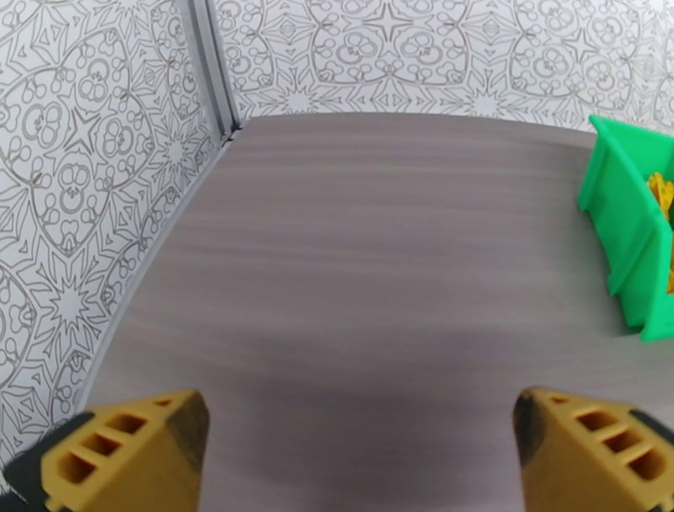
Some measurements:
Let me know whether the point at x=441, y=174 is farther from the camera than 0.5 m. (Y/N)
N
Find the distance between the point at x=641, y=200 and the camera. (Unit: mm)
158 mm
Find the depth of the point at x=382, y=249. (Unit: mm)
250 mm
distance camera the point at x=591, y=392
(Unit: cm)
15.5 cm
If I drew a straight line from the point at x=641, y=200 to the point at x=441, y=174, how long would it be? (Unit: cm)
18.2 cm
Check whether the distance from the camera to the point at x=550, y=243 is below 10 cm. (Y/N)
N
